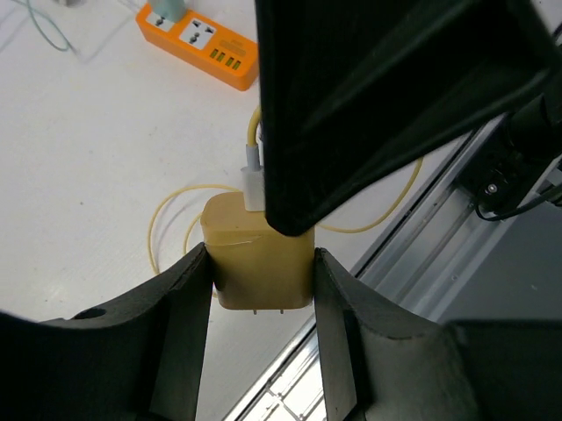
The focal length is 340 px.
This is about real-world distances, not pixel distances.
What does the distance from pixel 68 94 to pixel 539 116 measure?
0.53 metres

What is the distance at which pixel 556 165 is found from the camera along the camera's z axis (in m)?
0.39

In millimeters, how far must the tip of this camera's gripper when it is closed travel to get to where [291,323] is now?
239

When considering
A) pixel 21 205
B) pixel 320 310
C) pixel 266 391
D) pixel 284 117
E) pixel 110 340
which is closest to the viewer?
pixel 110 340

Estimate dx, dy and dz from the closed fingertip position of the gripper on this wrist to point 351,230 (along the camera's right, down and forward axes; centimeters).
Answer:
(8.6, 0.2, 23.5)

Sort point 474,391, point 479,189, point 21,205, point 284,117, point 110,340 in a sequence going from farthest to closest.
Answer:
1. point 21,205
2. point 479,189
3. point 284,117
4. point 110,340
5. point 474,391

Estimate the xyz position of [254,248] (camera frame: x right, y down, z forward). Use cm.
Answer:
(-0.9, 1.3, 12.2)

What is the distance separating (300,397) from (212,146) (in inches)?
11.56

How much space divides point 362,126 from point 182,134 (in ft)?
1.18

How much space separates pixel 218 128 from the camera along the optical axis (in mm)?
413

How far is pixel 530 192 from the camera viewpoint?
379 mm

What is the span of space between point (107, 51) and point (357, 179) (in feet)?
1.53

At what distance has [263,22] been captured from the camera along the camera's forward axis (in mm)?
69

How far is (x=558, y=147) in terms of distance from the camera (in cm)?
34.6

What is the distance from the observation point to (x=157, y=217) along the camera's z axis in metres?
0.39

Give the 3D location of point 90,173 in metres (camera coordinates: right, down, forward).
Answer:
(-0.226, -0.047, 0.406)

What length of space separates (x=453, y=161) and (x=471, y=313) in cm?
17.1

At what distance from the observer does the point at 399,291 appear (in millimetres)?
368

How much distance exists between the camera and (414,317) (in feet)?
0.25

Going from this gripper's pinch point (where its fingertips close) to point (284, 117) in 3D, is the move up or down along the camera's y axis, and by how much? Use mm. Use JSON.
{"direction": "up", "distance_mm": 41}

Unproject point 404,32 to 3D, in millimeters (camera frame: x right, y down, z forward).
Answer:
(27, -39, 73)

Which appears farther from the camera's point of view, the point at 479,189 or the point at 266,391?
the point at 479,189

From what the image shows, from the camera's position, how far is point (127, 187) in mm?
401

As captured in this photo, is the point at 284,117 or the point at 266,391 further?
the point at 266,391

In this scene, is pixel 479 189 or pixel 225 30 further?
pixel 225 30

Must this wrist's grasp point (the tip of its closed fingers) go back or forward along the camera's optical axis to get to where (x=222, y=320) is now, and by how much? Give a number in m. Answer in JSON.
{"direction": "forward", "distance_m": 0.219}

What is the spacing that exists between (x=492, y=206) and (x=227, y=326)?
315 millimetres
